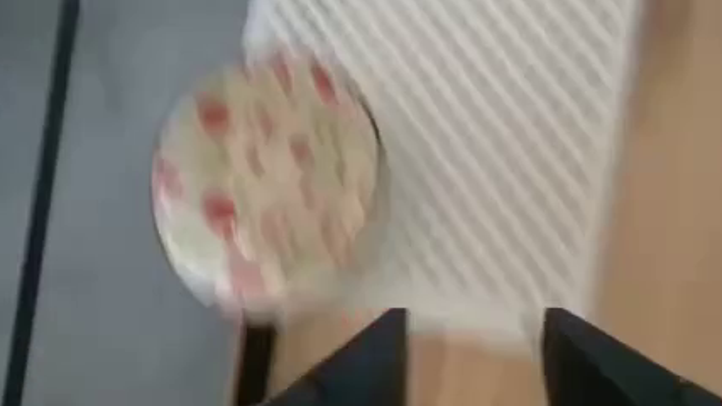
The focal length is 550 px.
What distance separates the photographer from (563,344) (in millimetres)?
92

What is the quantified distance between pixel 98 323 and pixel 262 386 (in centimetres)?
133.2

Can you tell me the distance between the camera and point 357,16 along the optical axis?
47.7cm

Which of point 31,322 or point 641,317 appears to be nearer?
point 641,317

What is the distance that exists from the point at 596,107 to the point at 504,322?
0.574 feet

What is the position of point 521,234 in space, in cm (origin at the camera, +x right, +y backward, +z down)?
(12.2, -40.3, 2.4)

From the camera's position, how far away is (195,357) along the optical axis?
4.855ft

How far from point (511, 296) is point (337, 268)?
0.189 metres

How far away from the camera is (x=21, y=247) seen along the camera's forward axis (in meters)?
1.747

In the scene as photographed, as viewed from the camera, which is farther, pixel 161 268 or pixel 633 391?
pixel 161 268

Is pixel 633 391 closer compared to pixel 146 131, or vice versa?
pixel 633 391

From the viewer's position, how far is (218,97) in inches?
11.28

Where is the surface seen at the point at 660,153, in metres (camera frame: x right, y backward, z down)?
(0.216, -0.375, -0.037)

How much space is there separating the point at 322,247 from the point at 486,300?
0.186m

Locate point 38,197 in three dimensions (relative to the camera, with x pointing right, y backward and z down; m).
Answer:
(-0.954, -1.755, -0.013)

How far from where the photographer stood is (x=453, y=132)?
433mm

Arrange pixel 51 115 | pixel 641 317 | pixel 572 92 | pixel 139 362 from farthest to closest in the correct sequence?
pixel 51 115, pixel 139 362, pixel 572 92, pixel 641 317

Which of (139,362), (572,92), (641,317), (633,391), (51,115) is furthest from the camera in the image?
(51,115)

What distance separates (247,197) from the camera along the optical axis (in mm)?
293

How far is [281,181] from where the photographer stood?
0.946ft

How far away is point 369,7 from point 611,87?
0.210 m

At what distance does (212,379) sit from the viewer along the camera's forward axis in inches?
57.21

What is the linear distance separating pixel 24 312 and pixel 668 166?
183.0 cm
